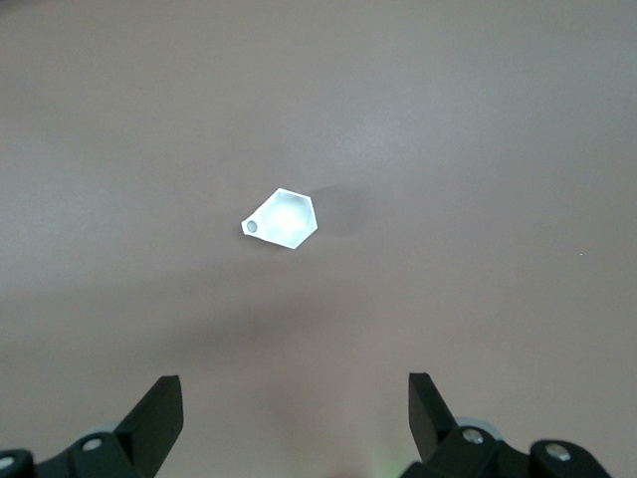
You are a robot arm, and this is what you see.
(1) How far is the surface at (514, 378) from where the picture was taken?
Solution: Roughly 67.0 cm.
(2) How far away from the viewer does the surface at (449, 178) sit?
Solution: About 62.6 cm.
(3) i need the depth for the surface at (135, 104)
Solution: Close to 62.5 cm.
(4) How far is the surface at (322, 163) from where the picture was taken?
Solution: Roughly 63.0 cm from the viewpoint.
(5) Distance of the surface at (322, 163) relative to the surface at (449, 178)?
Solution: Best guess: 20.7 cm.
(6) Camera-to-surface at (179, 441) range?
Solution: About 71.3 cm from the camera.
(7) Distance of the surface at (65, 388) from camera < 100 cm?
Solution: Yes
